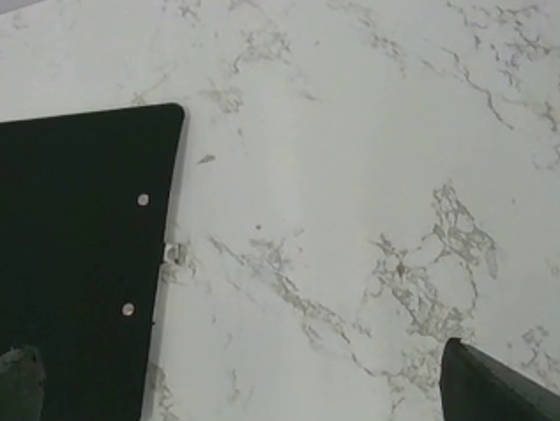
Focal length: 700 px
Is the separation between point <430, 308> and the camera under 49cm? Reply YES or NO.
YES

Is it point <161, 69> or point <534, 64> that's closer to the camera?
Point <534, 64>

Between point <430, 308> and point <530, 262>, what's the distance?
5.7cm

Point <530, 262> or point <280, 61>: which one is farther away from the camera?
Point <280, 61>

What is the depth value of point <29, 283>?
44.3cm

Depth to point <101, 342>, please.
41.0cm

